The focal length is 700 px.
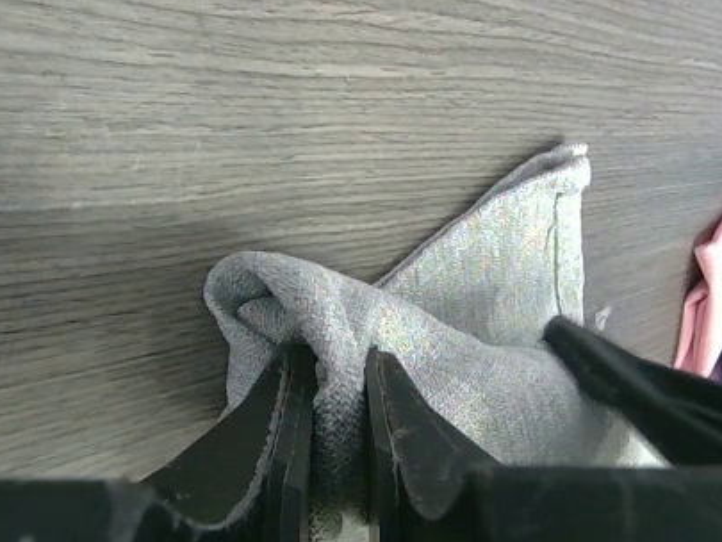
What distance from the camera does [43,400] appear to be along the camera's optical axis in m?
0.129

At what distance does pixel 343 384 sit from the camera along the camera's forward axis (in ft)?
0.432

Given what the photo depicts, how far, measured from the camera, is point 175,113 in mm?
130

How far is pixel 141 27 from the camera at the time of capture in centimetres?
12.0

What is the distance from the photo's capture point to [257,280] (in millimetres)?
153

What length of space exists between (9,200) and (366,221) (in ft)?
0.283

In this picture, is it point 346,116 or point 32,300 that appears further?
point 346,116

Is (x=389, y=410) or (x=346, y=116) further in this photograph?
(x=346, y=116)

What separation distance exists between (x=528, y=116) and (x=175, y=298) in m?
0.126

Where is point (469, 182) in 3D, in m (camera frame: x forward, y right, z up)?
(0.203, 0.031, 0.025)

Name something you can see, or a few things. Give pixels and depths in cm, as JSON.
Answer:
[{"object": "napkin", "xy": [482, 311], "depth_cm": 22.5}]

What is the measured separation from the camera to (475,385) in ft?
0.581

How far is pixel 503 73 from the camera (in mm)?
199

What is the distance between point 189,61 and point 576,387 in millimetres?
141

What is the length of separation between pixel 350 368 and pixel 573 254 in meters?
0.150

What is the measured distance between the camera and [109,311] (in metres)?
0.133

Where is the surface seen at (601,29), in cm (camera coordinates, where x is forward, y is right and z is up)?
(22.9, 7.9, 7.9)
